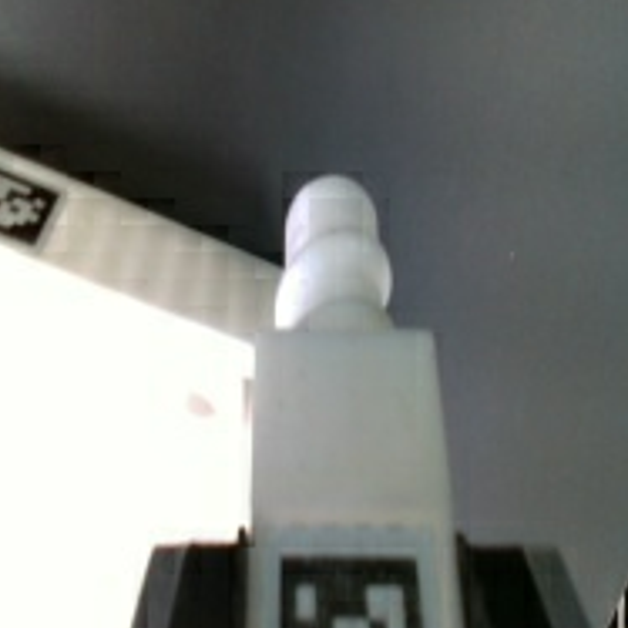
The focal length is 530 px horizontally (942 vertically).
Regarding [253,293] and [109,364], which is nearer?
[253,293]

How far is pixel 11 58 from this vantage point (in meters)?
0.152

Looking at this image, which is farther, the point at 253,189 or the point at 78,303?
the point at 253,189

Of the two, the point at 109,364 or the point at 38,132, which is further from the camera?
the point at 109,364

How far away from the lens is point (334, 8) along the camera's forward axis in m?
0.155

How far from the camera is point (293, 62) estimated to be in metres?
0.158

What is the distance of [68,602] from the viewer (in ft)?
0.688

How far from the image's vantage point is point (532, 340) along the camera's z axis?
193mm

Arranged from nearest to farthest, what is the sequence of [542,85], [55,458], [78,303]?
[78,303] < [542,85] < [55,458]

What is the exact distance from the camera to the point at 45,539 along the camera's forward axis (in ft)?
0.656

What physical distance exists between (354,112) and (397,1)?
0.022m

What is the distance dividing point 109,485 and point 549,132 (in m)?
0.167

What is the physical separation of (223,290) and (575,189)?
117 mm

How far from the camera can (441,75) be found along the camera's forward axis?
0.534 feet

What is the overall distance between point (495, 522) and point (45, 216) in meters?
0.175

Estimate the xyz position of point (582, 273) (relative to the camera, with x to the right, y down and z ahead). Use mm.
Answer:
(94, -8, 186)

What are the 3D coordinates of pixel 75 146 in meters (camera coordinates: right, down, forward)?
(-0.072, -0.029, 0.160)

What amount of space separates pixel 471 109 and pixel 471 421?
69mm

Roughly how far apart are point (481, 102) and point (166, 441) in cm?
12.5

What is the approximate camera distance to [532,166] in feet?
0.569

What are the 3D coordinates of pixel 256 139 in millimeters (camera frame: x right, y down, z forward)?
(-18, -31, 164)

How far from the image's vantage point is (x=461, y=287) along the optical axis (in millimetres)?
184

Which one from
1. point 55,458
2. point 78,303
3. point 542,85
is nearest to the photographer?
point 78,303
